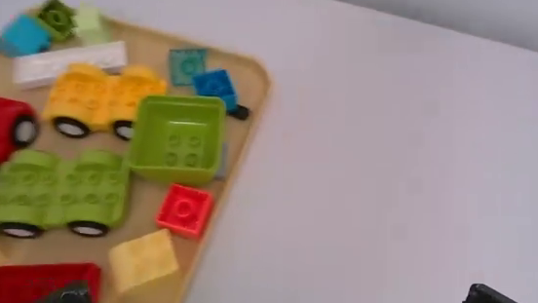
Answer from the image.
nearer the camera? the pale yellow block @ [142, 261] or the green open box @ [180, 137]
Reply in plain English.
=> Of the green open box @ [180, 137] and the pale yellow block @ [142, 261], the one nearer the lens is the pale yellow block.
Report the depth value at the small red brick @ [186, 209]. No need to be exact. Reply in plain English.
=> From the lens, the small red brick @ [186, 209] is about 279mm away.
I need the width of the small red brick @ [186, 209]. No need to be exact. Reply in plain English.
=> Side to side, the width of the small red brick @ [186, 209] is about 34mm.
